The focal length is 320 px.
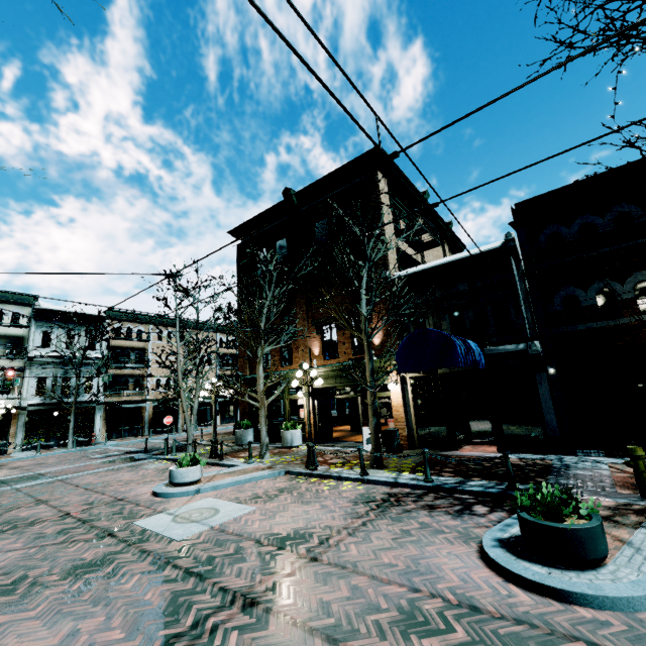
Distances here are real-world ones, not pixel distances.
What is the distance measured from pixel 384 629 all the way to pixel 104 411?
32783 mm

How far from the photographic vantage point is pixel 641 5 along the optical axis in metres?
7.89

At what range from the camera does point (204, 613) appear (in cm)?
414

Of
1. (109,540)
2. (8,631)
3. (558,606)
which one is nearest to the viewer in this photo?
(558,606)

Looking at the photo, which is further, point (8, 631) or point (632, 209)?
point (632, 209)

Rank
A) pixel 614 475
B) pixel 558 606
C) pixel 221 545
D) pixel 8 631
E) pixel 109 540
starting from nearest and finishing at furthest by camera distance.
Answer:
pixel 558 606
pixel 8 631
pixel 221 545
pixel 109 540
pixel 614 475

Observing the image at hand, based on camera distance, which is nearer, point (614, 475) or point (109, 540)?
point (109, 540)

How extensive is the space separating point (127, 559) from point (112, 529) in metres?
2.05

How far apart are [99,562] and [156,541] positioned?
0.98 metres

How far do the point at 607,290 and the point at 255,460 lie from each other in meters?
14.7

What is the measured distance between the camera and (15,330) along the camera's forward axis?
25406mm

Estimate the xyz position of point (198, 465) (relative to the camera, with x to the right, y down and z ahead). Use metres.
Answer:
(-4.05, 4.64, 10.50)

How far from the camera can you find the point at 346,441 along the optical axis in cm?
1636

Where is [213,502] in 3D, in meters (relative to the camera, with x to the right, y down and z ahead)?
(-2.96, 4.84, 8.73)

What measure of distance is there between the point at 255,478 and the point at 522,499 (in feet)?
26.8

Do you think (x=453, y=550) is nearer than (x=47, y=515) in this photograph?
Yes

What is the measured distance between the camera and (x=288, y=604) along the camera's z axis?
4203 mm

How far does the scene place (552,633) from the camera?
3.40 metres

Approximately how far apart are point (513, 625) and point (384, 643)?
4.76 ft

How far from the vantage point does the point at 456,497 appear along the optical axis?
25.4ft

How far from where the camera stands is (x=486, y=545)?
502cm

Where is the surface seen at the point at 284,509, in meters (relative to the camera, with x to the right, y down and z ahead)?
(-0.94, 4.50, 7.81)

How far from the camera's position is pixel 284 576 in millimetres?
4848
